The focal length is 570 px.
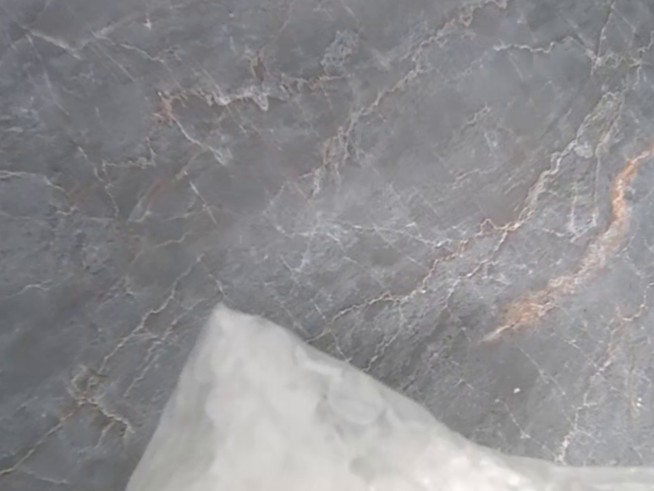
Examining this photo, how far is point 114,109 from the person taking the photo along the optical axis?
0.188m

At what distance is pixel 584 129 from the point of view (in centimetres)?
26.2

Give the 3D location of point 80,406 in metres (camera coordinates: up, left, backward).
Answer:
(-0.042, 0.067, -0.156)

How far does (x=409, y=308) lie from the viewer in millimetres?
202

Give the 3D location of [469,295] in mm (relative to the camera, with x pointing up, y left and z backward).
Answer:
(-19, -54, -212)

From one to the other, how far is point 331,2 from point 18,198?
130 mm

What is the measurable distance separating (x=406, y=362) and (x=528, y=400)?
0.175 feet

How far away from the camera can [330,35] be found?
22.7 centimetres

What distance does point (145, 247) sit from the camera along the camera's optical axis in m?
0.177

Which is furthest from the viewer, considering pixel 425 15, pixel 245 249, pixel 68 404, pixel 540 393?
pixel 425 15

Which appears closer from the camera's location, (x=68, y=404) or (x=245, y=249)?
(x=68, y=404)

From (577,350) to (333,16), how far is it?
0.509ft

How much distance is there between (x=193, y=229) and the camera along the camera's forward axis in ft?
0.603

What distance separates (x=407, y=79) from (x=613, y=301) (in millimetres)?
124

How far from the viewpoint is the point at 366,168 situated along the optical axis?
0.214 metres

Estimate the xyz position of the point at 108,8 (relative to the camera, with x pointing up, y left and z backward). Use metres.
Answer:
(0.067, 0.068, -0.198)

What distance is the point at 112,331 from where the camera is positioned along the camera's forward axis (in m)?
0.166

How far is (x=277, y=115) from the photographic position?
0.208 m

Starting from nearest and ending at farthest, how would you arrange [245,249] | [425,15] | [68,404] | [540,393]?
[68,404], [245,249], [540,393], [425,15]

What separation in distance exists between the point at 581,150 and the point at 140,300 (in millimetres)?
198

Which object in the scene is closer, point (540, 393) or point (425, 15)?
point (540, 393)

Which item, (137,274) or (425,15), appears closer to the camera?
(137,274)

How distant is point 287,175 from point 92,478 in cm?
10.7
